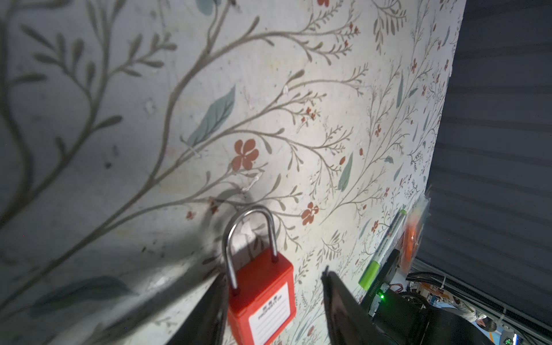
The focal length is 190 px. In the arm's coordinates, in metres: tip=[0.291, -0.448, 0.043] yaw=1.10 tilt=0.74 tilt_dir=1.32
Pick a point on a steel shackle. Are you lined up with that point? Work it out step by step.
Steel shackle: pixel (229, 257)
Spot straight below the gripper: (244, 256)
Offset right in the image ≈ -0.013 m
Offset up in the image ≈ 0.012 m
Image right, in the arm's axes = (cos(yaw), sin(yaw)) = (cos(1.10), sin(1.10)) = (0.454, 0.891)
Image up, in the arm's axes = (-sin(yaw), cos(yaw)) = (-0.891, 0.454)
Move = offset right × image right + offset up × image up = -0.013 × (0.454, 0.891) + 0.012 × (-0.891, 0.454) = (-0.017, -0.006) m
Target = tip + move = (0.291, -0.448) + (-0.017, -0.006) = (0.274, -0.454) m
Distance to move = √((-0.017)² + (-0.006)²) = 0.018 m
Lined up (within 0.02 m)? 0.018 < 0.02, so yes
